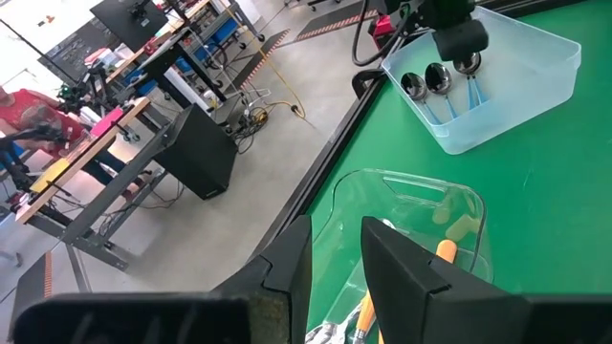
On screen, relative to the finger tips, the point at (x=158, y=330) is lower.
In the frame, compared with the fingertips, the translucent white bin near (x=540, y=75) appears higher.
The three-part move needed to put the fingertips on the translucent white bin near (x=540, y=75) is 26.8 cm right, 4.2 cm up and 29.2 cm forward.
